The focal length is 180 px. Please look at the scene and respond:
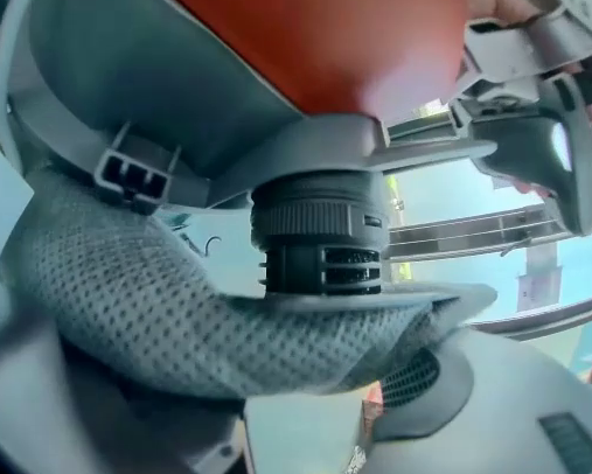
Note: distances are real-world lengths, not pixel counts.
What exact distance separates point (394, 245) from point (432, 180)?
1.843 ft

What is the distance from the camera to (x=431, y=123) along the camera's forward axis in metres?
0.851

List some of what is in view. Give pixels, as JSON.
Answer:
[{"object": "dust bag", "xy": [168, 314]}, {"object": "inlet", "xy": [320, 238]}]

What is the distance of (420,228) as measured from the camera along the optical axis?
106.5 cm

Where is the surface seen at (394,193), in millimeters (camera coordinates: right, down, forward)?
(738, -324, 1182)

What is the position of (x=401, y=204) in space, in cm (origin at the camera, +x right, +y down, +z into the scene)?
(78.1, -23.0, 116.3)

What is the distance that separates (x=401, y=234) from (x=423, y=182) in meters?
0.414

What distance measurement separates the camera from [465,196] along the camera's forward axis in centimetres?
86.0

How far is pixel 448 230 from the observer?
3.081 ft

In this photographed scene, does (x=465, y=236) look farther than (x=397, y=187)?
No

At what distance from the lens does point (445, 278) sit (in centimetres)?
101.0

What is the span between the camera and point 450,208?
0.941 metres

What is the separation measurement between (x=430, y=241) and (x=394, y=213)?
33.9 cm

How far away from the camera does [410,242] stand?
1121mm

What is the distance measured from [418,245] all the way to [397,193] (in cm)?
42.2

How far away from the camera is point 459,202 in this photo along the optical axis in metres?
0.892

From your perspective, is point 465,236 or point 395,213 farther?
point 395,213
